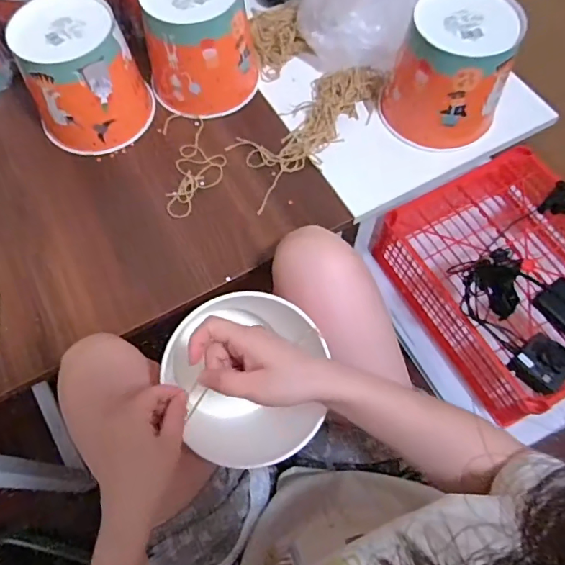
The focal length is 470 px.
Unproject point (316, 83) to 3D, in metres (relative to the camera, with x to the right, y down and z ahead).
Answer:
(0.049, -0.294, 0.712)

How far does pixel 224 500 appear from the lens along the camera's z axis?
491 millimetres

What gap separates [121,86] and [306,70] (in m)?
0.285

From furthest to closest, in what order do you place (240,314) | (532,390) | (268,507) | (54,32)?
(532,390) → (54,32) → (268,507) → (240,314)

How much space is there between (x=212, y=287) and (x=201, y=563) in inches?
11.95

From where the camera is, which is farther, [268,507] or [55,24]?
[55,24]

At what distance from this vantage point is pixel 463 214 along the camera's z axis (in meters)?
0.976

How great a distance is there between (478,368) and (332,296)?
566mm

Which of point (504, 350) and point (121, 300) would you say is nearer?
point (121, 300)

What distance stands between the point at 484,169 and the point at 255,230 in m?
0.623

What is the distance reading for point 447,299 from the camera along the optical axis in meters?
0.912

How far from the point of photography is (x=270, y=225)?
2.036 ft

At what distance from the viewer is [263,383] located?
0.362 m

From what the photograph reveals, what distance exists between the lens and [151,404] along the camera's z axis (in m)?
0.387

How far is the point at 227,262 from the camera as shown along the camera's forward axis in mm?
595

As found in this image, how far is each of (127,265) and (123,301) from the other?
4.9 cm

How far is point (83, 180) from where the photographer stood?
65.1 cm

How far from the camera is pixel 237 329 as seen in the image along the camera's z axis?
36.7cm

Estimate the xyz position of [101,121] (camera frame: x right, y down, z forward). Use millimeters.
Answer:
(-244, -215, 634)

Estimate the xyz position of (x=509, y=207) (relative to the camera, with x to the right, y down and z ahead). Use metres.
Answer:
(0.477, -0.156, 1.009)

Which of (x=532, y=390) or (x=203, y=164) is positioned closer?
(x=203, y=164)

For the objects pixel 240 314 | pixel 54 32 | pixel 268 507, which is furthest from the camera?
pixel 54 32

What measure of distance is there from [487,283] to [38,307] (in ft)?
2.481
